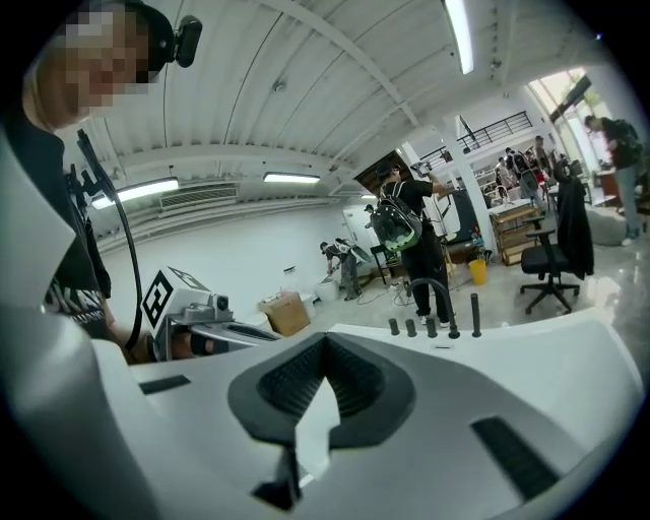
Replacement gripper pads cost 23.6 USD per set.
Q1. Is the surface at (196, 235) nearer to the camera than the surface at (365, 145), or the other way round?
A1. The surface at (196, 235).

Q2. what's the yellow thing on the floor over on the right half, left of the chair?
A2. It looks like a yellow bucket or bin.

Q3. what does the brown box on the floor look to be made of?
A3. It looks like cardboard.

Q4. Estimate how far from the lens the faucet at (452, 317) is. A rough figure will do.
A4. 0.5 m.

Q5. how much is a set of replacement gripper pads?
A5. A set costs 23.6 USD.

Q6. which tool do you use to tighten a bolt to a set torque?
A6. A torque wrench

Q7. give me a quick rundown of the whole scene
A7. It's a fisheye view of a bright indoor workspace with white walls, a ribbed ceiling and strip lights. A smooth pale surface with a dark angular recess fills the foreground, and someone wearing head-mounted gear stands close by on the left. Further back there are more people, including one with a backpack, plus furniture and a railing.

